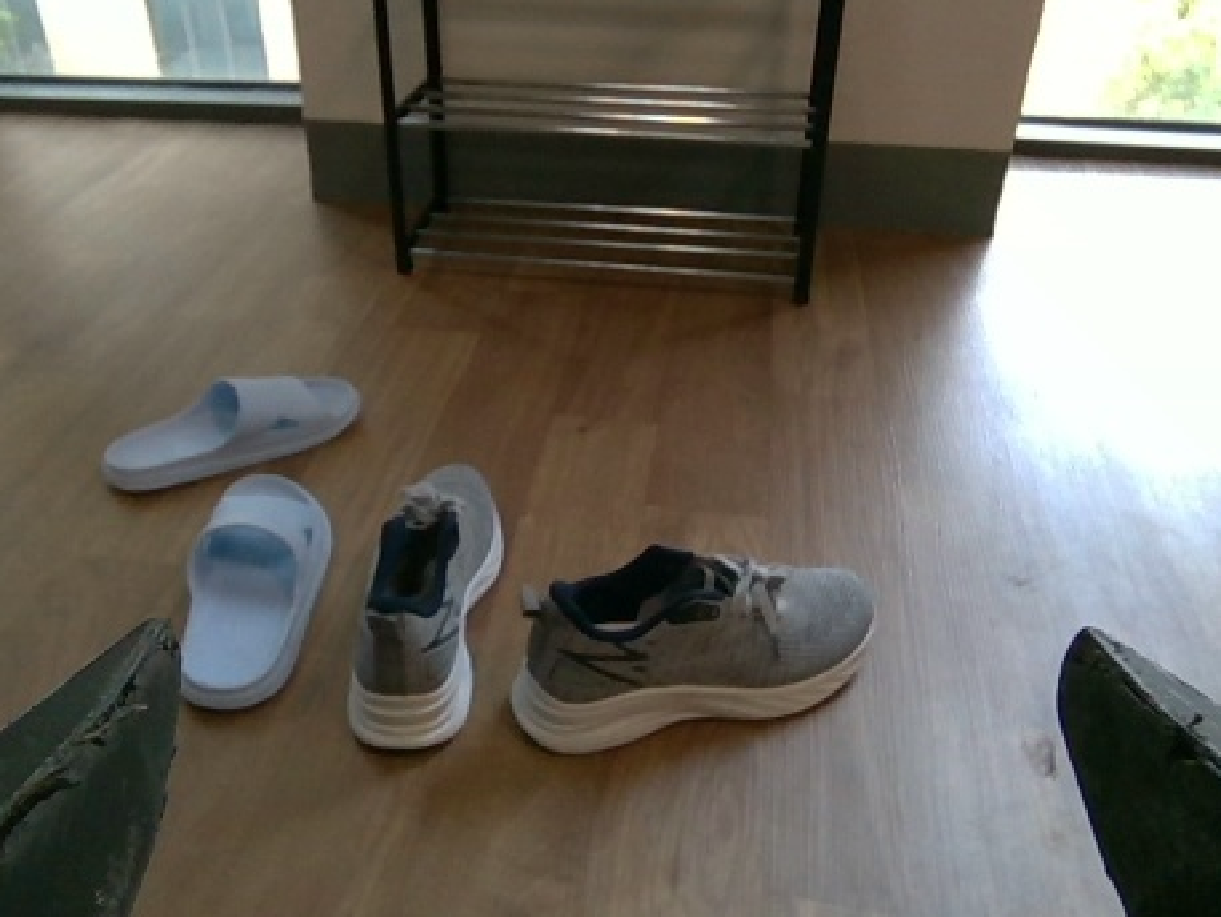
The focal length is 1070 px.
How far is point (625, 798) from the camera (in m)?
0.689
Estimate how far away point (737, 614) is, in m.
0.717
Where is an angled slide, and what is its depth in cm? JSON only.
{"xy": [246, 419], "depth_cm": 97.2}
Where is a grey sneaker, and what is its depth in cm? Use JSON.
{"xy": [673, 638], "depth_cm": 71.0}
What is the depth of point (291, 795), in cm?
69.6
